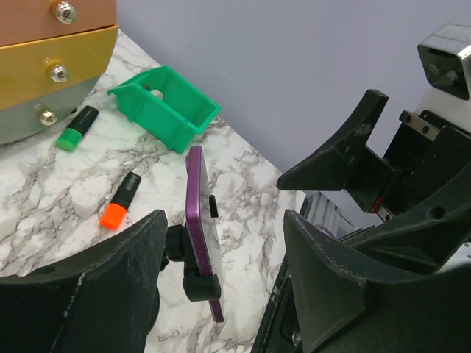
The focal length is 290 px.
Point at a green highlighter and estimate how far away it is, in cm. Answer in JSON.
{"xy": [72, 135], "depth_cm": 43.8}
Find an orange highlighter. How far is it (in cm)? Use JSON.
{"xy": [113, 216], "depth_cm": 40.4}
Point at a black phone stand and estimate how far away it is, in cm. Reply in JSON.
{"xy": [200, 287], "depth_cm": 19.5}
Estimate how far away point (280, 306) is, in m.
0.493
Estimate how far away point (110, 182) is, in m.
0.451
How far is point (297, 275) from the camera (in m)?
0.115
